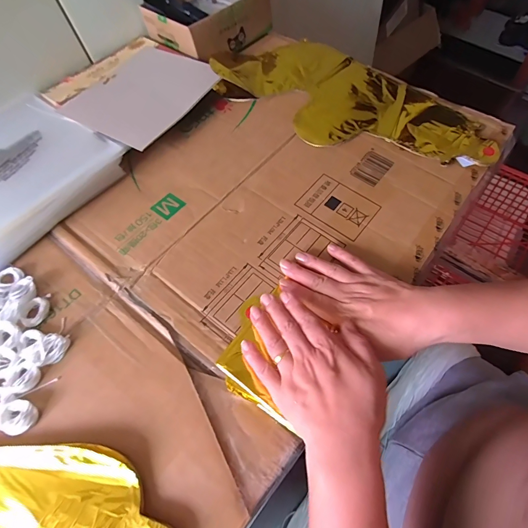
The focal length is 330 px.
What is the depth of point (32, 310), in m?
0.34
